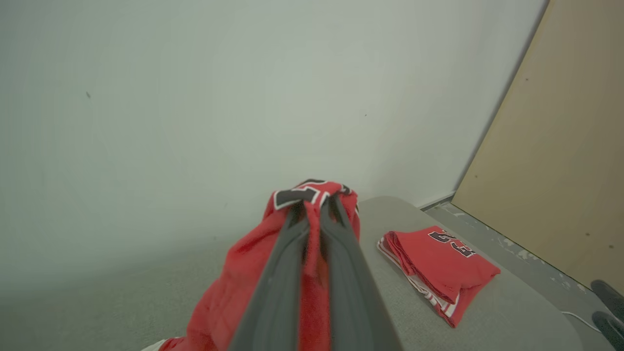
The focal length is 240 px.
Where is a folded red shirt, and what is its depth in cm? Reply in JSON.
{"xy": [439, 263], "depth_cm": 41.9}
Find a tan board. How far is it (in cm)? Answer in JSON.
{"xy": [560, 170], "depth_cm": 100.5}
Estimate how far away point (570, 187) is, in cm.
98.7
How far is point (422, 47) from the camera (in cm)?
67.5
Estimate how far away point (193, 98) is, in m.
0.410
